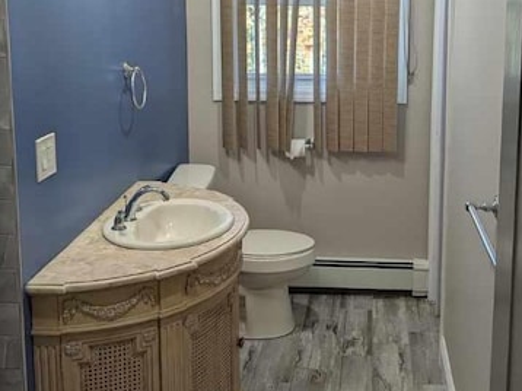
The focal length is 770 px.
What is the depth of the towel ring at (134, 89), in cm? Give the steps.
Opposite edges: (127, 62), (141, 110)
Real span ≈ 19.6 cm
Apparent span = sqrt((141 - 127)^2 + (110 - 62)^2) = 50 px
Distance from the camera = focal length * real span / apparent span = 770 * 19.6 / 50 = 301.8 cm
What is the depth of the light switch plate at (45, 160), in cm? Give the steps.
Opposite edges: (45, 134), (46, 179)
Real span ≈ 12.8 cm
Apparent span = sqrt((46 - 45)^2 + (179 - 134)^2) = 45 px
Distance from the camera = focal length * real span / apparent span = 770 * 12.8 / 45 = 219.0 cm
